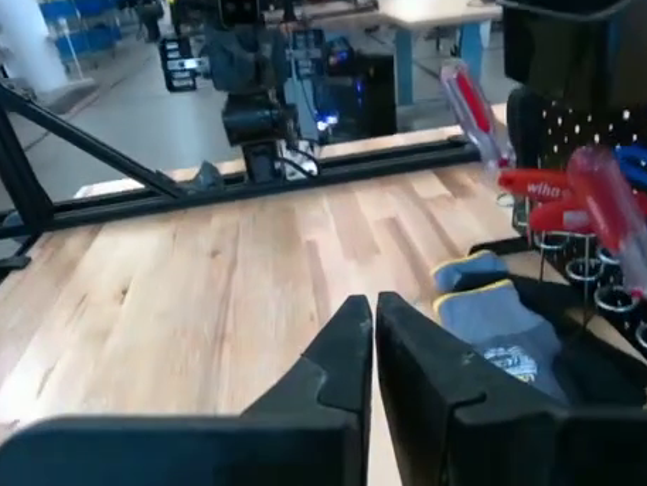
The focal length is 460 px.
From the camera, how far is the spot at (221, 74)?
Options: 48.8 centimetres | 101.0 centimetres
48.8 centimetres
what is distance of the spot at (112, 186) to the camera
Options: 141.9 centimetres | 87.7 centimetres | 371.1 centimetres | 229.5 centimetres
87.7 centimetres
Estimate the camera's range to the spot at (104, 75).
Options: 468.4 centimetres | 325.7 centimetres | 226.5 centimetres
468.4 centimetres
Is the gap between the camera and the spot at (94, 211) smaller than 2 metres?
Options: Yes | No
Yes
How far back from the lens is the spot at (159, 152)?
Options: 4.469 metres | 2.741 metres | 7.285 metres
2.741 metres
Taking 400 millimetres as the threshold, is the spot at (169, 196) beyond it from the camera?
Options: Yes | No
Yes
